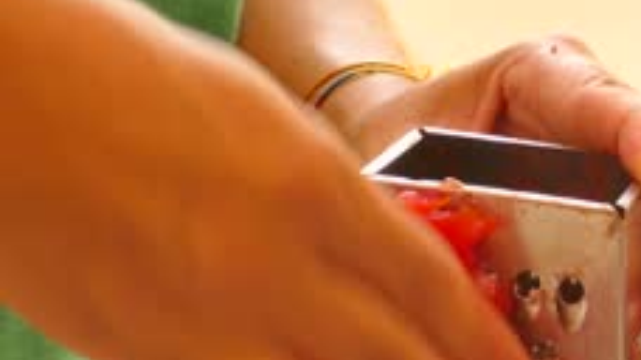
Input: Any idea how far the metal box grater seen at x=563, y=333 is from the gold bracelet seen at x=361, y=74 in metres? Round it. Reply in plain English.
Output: approx 0.4 m
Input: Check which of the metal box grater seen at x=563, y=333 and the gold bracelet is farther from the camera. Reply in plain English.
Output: The gold bracelet, by depth.
